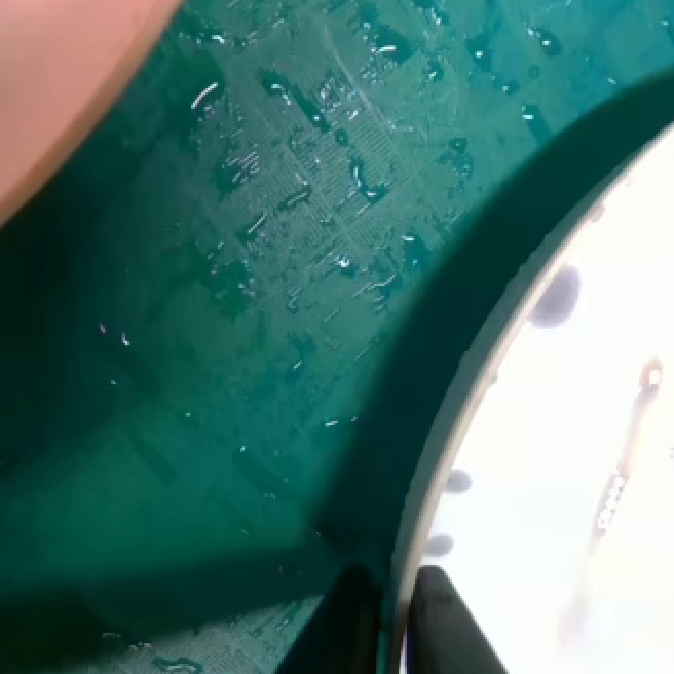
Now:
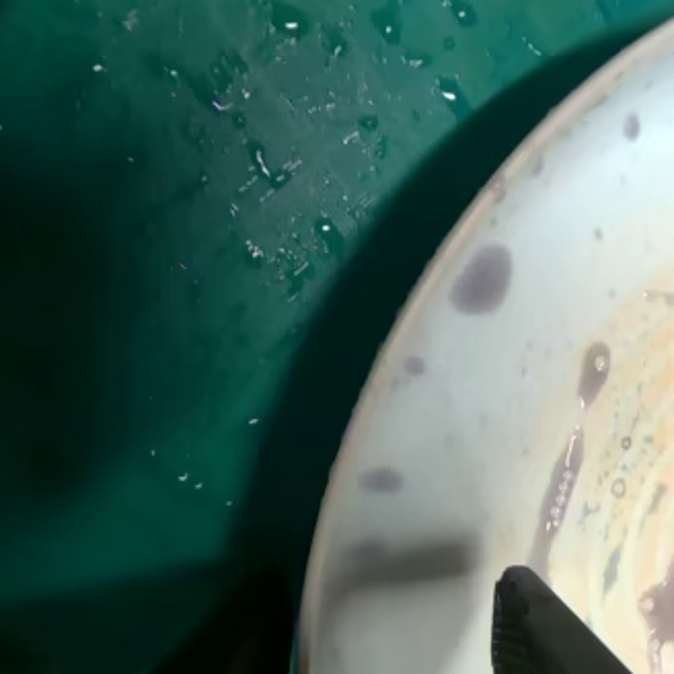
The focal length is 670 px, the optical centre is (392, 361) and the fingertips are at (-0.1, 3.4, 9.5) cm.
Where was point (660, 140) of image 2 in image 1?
out of view
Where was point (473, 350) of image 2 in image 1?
[545, 362]
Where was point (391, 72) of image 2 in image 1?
[481, 97]
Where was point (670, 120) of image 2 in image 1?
out of view
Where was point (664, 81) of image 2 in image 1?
out of view
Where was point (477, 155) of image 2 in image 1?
[555, 178]
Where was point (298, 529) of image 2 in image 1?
[377, 528]
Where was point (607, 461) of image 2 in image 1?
[655, 469]
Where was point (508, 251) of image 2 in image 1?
[578, 272]
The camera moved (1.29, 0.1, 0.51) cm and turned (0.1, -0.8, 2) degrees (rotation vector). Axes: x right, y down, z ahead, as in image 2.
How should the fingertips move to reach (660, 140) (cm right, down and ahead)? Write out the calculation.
In image 1: out of view, so can't triangulate
Depth by eye ~ 9.8 cm
Right of the camera = (x - centre x) * depth / focal length = (660 - 392) * 9.8 / 670 = 3.9 cm
Down from the camera = (y - centre y) * depth / focal length = (140 - 361) * 9.8 / 670 = -3.2 cm
From the fingertips = (right, down, depth) - fingertips = (3.9, -3.2, 9.8) - (-0.1, 3.4, 9.5) = (4.0, -6.6, 0.3) cm
Between the fingers? no
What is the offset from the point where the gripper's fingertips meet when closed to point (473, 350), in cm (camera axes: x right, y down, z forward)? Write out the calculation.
In image 1: (545, 362)
Lens distortion: small
Without the rotation = (545, 362) rotated by (-0.1, 0.8, -2) degrees = (555, 358)
Disparity in x = 555 - 473 = 82 px
Pixels from centre = 555 - 392 = 163 px
Depth = (focal length * move right - pixels from centre * move ahead) / disparity = (670 * 1.29 - 163 * 0.51) / 82 = (864.3 - 83.13) / 82 = 781.17 / 82 = 9.5 cm
Right of the camera = (x - centre x) * depth / focal length = (473 - 392) * 9.5 / 670 = 1.1 cm
Down from the camera = (y - centre y) * depth / focal length = (350 - 361) * 9.5 / 670 = -0.2 cm
From the fingertips = (right, down, depth) - fingertips = (1.1, -0.2, 9.5) - (-0.1, 3.4, 9.5) = (1.2, -3.6, 0.0) cm
Between the fingers? no
